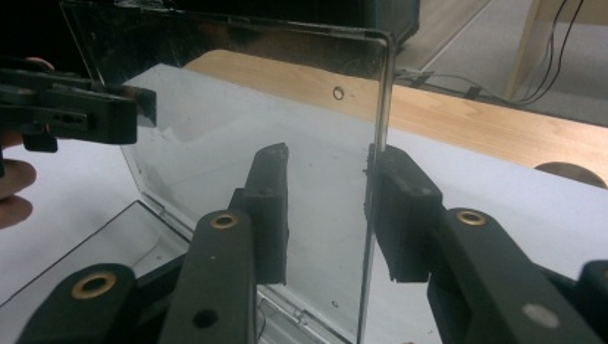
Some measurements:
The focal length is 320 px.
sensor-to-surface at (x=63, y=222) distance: 0.290 m
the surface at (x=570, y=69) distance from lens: 1.334 m
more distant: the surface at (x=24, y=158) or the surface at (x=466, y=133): the surface at (x=24, y=158)
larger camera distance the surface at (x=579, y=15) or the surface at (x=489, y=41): the surface at (x=489, y=41)
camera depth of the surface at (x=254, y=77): 0.096 m
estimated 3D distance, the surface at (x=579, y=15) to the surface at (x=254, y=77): 1.369 m
